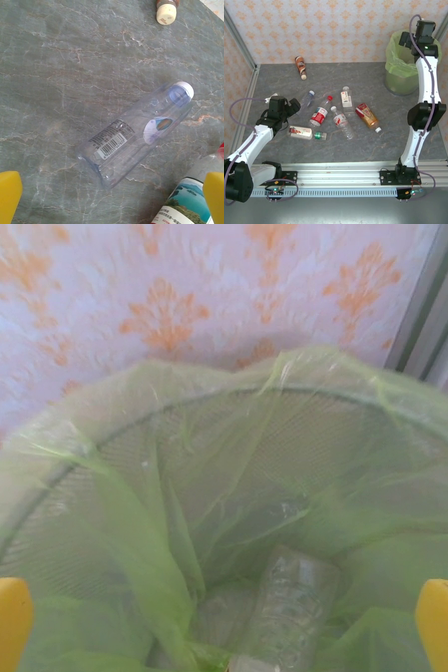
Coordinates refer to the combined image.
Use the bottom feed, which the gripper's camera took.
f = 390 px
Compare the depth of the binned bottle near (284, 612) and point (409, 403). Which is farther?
binned bottle near (284, 612)
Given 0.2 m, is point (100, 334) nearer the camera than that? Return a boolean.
false
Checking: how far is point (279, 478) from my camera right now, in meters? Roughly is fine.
0.26
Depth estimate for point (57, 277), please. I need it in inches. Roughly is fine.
8
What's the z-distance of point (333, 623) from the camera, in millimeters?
316
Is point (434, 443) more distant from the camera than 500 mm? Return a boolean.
false
